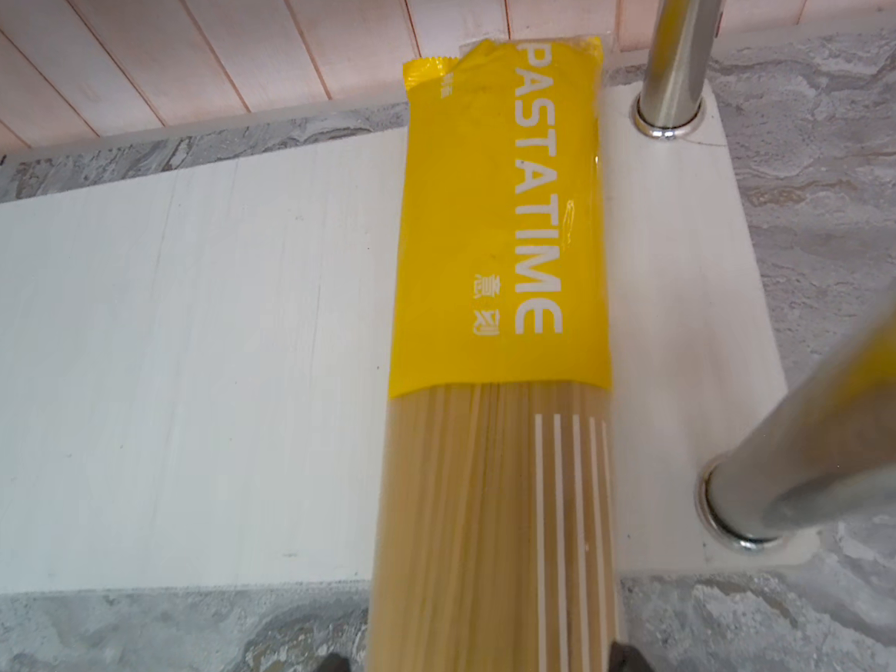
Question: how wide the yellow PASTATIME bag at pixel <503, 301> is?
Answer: Approximately 3.0 inches.

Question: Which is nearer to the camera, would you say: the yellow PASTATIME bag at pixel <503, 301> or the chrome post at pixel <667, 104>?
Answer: the yellow PASTATIME bag

